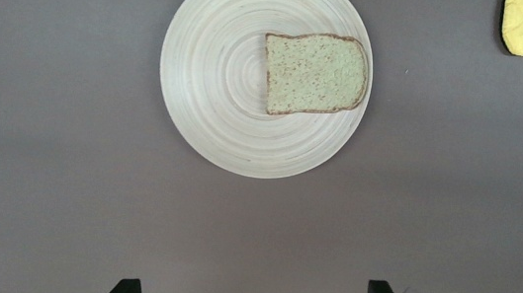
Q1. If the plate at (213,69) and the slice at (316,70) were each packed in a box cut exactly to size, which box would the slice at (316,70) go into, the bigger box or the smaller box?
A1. The smaller box

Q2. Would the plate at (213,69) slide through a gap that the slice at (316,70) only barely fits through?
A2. No

